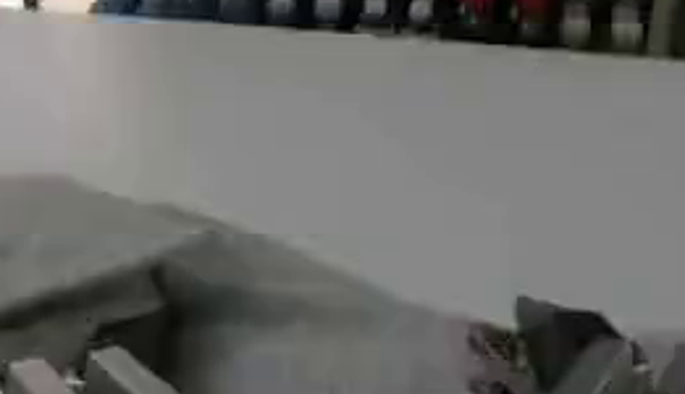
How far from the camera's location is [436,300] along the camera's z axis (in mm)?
264

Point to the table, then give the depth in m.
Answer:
(528, 221), 0.305 m

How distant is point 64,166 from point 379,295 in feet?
0.489

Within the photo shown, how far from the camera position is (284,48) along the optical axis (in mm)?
459

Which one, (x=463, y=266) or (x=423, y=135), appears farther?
(x=423, y=135)

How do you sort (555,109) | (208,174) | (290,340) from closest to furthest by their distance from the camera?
(290,340) < (208,174) < (555,109)

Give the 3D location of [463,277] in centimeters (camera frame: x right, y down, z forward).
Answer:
(3.8, 2.5, 27.5)

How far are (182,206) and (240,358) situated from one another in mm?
88

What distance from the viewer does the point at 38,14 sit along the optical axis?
50.8 centimetres

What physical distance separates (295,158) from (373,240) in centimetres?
6.6

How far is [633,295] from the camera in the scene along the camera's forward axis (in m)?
0.268

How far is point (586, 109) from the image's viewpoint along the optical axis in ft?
1.296

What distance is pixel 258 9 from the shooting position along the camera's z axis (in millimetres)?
1309

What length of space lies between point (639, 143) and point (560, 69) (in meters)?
0.087

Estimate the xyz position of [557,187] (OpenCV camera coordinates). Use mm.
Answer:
(80, -4, 327)

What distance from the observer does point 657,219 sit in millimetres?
308

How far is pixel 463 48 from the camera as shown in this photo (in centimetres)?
46.3

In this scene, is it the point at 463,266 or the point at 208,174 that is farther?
the point at 208,174
